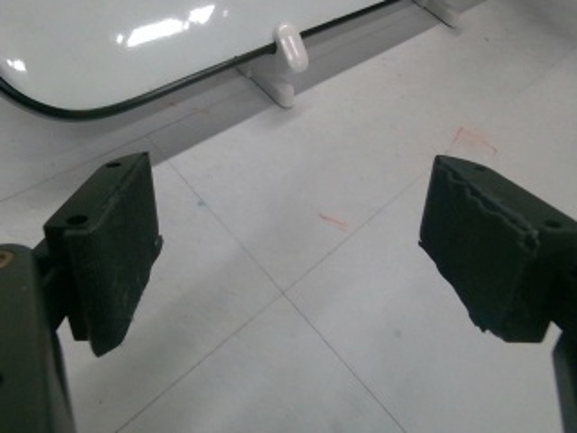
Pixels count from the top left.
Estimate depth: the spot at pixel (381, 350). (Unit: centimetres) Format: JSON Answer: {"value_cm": 15.0}
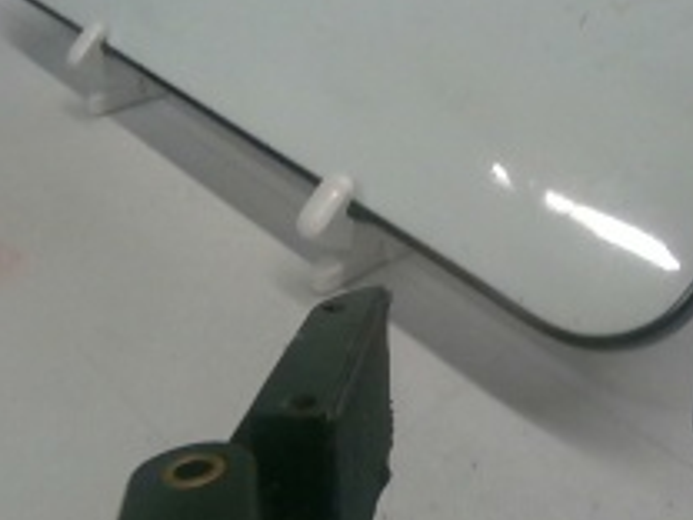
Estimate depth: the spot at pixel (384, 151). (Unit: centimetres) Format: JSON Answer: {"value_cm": 23.4}
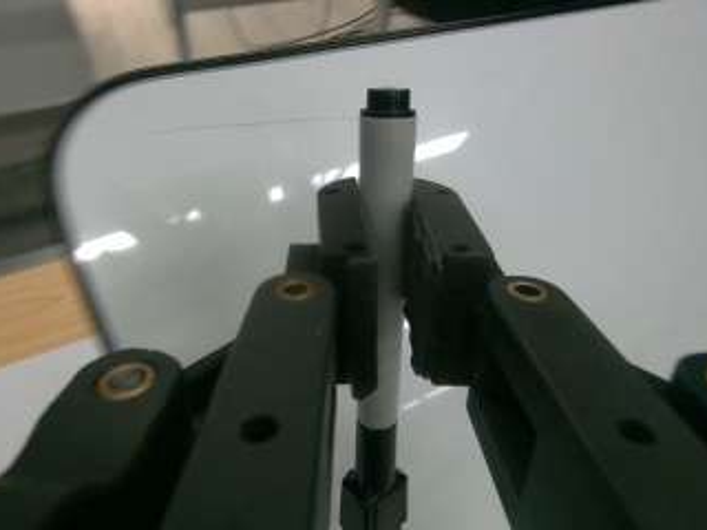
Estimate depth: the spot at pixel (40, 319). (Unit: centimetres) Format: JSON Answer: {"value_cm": 35.0}
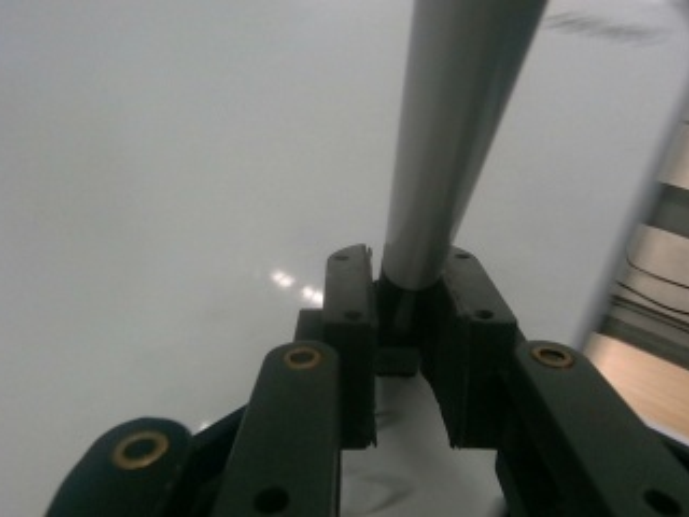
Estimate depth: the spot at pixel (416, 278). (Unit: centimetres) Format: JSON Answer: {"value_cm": 8.8}
